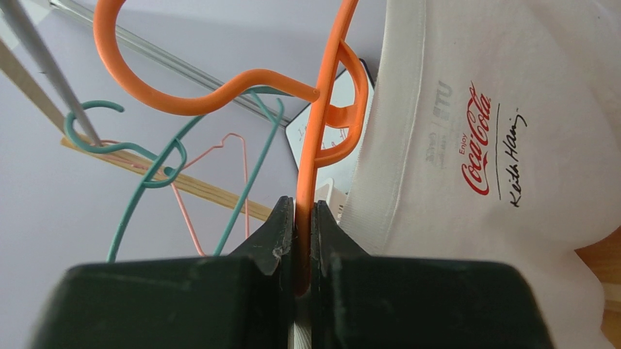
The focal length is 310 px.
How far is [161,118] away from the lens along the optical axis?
2.994 ft

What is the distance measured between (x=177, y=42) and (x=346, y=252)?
99.0cm

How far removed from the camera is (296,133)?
1035 millimetres

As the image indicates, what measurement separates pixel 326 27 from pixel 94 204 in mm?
712

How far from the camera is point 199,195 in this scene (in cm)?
47.2

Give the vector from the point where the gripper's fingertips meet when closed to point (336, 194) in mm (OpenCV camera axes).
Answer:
(71, 31, 567)

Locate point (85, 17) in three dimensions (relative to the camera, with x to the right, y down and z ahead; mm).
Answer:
(-606, -429, 849)

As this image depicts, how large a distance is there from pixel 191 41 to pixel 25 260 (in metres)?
0.669

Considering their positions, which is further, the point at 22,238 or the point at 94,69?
the point at 94,69

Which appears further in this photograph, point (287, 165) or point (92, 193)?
point (287, 165)

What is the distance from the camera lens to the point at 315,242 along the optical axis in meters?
0.096

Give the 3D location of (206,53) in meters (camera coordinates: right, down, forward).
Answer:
(-0.291, -0.352, 0.912)

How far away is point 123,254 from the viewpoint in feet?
2.523

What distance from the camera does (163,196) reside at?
0.854 m

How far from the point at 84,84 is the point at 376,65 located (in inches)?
30.49

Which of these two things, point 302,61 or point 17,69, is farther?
point 302,61

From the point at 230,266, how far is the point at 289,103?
1.008 metres

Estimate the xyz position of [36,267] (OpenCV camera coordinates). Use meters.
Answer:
(-0.594, 0.208, 0.681)

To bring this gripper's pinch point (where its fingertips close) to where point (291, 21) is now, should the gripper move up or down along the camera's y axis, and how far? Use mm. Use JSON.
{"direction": "up", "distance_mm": 380}

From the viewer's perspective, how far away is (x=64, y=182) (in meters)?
0.750

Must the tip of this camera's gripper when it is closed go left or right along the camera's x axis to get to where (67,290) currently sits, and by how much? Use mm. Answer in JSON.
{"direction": "left", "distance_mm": 25}

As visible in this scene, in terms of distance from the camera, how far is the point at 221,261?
3.5cm

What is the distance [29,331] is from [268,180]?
665 mm

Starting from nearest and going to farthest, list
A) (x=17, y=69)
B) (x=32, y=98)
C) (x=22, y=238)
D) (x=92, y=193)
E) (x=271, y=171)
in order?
(x=17, y=69)
(x=32, y=98)
(x=22, y=238)
(x=92, y=193)
(x=271, y=171)

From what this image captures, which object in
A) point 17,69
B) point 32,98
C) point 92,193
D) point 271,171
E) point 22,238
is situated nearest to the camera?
point 17,69

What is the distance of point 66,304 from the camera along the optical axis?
32 millimetres

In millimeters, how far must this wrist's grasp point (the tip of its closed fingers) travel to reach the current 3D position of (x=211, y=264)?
115
